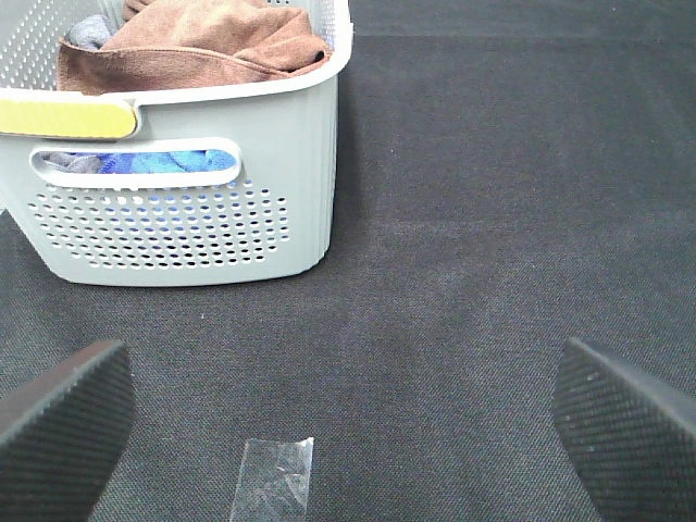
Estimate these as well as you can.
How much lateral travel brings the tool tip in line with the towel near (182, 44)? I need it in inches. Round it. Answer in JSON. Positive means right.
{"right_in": -5}
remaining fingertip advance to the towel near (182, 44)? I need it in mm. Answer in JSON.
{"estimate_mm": 405}
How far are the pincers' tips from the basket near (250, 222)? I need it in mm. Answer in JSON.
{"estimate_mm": 263}
